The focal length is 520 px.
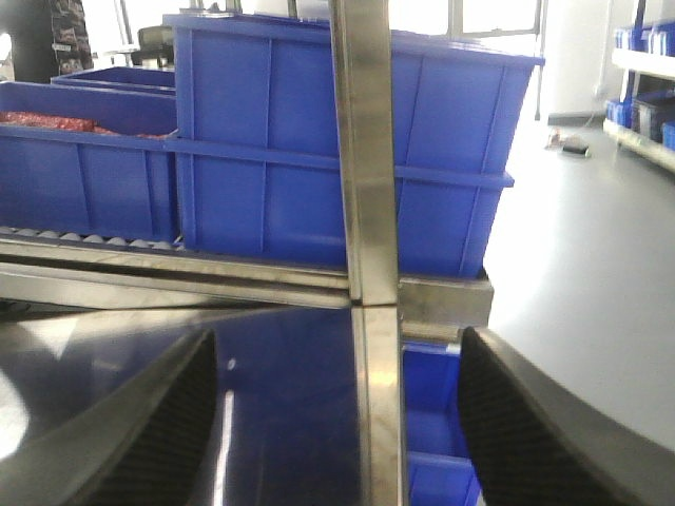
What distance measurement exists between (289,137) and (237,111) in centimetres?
7.6

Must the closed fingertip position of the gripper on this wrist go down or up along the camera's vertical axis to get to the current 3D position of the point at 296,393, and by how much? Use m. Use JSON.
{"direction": "down", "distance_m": 0.129}

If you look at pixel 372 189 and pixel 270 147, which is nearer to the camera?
pixel 372 189

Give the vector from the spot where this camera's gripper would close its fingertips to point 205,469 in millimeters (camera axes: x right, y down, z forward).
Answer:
(-113, 168, 327)

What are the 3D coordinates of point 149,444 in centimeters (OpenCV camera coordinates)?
(-2.9, 3.2, 8.0)

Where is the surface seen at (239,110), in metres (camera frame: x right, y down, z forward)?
(-0.130, -0.169, 0.691)

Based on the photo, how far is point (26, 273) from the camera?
2.370ft

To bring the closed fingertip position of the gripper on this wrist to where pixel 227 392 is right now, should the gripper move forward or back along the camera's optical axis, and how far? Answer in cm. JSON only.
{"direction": "forward", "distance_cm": 42.1}

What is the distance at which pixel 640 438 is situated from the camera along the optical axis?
2.98 inches

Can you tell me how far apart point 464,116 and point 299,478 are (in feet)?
1.552

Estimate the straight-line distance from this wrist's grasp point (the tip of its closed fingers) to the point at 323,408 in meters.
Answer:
0.412

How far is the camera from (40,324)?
2.260 feet

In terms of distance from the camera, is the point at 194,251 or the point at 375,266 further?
the point at 194,251

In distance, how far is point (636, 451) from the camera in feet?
0.234

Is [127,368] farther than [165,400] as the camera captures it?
Yes

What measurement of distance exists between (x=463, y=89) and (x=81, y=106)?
2.601 feet

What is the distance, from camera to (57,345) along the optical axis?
64.1 centimetres

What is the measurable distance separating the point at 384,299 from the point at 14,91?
34.67 inches

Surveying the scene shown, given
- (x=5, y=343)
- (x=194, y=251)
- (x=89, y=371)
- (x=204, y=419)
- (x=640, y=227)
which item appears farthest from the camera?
(x=640, y=227)

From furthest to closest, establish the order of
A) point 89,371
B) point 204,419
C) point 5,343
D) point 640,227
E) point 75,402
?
point 640,227 > point 5,343 > point 89,371 > point 75,402 > point 204,419

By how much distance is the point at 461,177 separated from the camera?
2.295ft

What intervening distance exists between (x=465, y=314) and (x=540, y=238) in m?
2.162

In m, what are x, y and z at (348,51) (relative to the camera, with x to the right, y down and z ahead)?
(0.011, -0.200, 0.560)

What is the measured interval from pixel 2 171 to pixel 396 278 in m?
0.621

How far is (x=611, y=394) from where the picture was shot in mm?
1636

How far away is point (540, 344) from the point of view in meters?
1.911

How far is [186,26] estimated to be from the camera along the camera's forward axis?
0.645m
